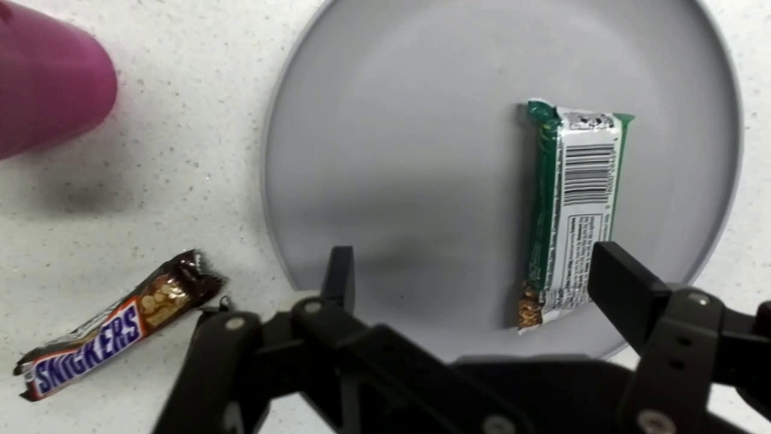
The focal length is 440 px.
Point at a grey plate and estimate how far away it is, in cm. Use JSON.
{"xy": [400, 158], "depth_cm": 25.1}
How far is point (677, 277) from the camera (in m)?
0.267
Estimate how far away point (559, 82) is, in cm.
24.1
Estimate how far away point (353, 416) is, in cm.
9.7
